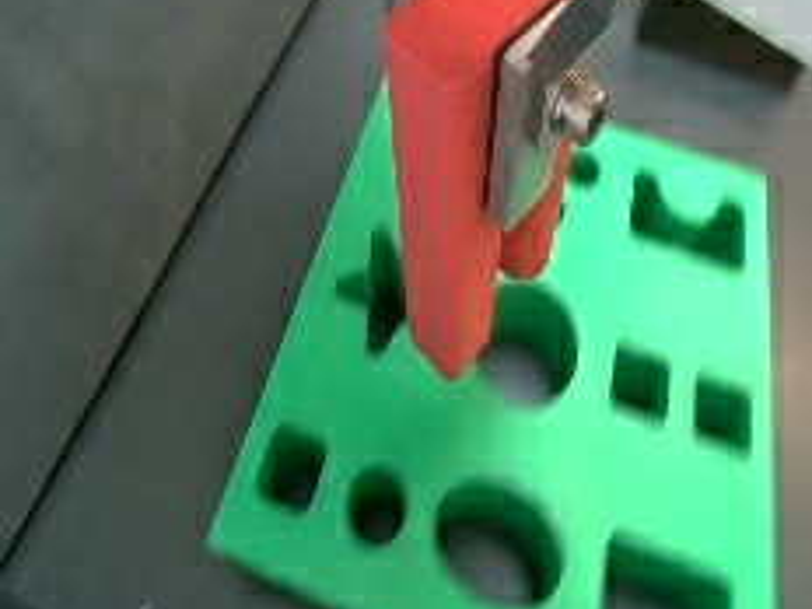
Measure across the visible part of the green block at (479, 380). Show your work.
True size: about 22.9 cm
Edge pixels: (293, 316), (772, 482)
Apparent size = sqrt((772 - 293)^2 + (482 - 316)^2) = 507 px
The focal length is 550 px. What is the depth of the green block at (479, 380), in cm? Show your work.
Depth = focal length * true size / apparent size = 550 * 22.9 / 507 = 24.8 cm
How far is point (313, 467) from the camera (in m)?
0.272
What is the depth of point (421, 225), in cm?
14.4
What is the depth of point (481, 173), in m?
0.130
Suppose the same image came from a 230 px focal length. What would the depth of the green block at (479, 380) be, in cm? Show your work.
Depth = focal length * true size / apparent size = 230 * 22.9 / 507 = 10.4 cm
